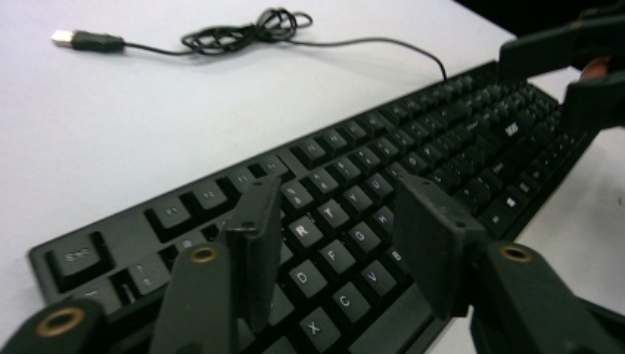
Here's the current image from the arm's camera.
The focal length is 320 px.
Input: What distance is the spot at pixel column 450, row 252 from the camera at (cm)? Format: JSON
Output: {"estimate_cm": 7.1}
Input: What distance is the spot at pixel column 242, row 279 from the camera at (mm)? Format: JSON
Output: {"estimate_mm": 75}
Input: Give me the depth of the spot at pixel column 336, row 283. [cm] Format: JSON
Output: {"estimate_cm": 14.5}
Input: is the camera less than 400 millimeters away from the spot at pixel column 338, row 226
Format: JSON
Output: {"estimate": true}
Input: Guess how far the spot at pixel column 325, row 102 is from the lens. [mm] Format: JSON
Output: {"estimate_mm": 264}
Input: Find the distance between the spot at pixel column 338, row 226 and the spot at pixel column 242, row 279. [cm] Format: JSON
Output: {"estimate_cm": 9.1}
